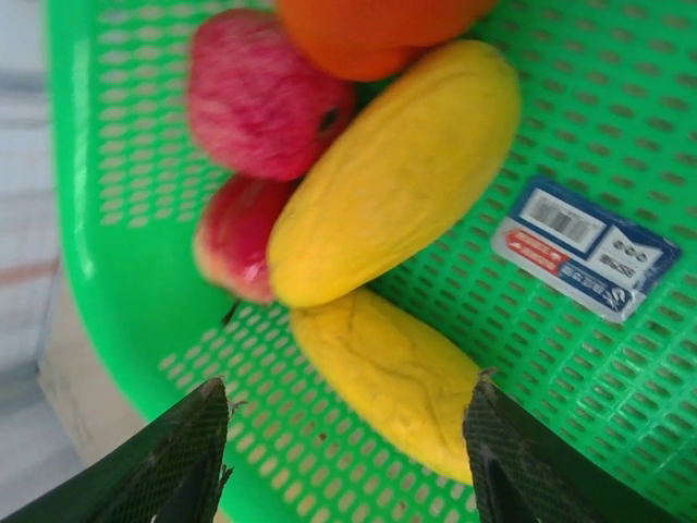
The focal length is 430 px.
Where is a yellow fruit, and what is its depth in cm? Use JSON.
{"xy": [403, 381], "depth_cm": 16.7}
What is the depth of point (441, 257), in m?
0.19
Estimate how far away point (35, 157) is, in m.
0.39
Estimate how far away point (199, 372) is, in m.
0.21
